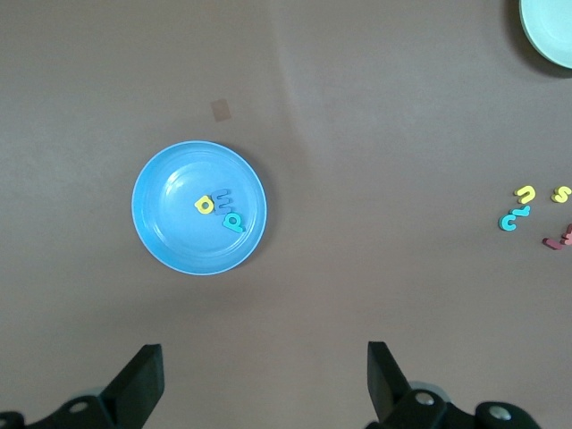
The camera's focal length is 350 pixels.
If the hand keeps moving straight where it points, how far until the fingertips are level with the blue plate located at (x=191, y=241) in m? Number only. 0.369
Is the blue plate located at (x=191, y=241) right of the gripper or left of it? left
